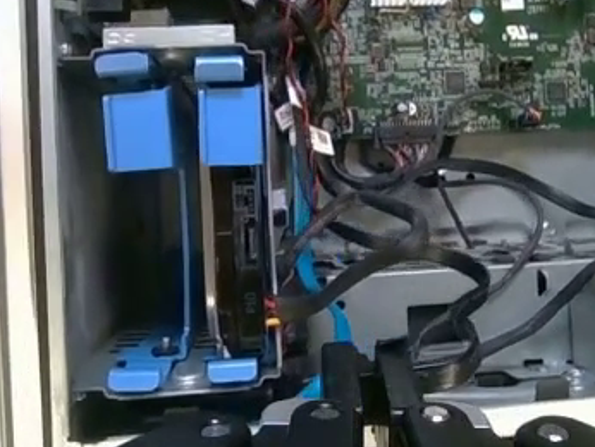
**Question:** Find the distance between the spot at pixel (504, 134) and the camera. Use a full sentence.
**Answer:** The distance from the camera to the spot at pixel (504, 134) comes out to 0.387m.

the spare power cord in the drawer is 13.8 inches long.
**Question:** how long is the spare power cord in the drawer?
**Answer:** the spare power cord is 13.8 inches long.

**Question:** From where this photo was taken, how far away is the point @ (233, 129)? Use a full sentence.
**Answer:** The point @ (233, 129) appears at a camera distance of 0.228m.

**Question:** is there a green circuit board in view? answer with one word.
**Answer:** yes

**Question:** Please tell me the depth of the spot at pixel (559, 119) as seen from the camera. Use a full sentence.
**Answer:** From where the picture was taken, the spot at pixel (559, 119) is about 0.380m away.

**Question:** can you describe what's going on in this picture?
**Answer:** it's a view into an open computer case, with a metal drive cage holding blue plastic brackets on the left. a bundle of black, red and blue cables runs down the middle and across to the right, with a circuit board at the top right. the dark gripper fingers are at the bottom edge.

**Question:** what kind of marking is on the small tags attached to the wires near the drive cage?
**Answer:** the small white tags have dark printed markings on them.

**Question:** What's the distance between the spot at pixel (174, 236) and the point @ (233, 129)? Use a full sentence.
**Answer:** Between the spot at pixel (174, 236) and the point @ (233, 129), the distance is 0.141m.

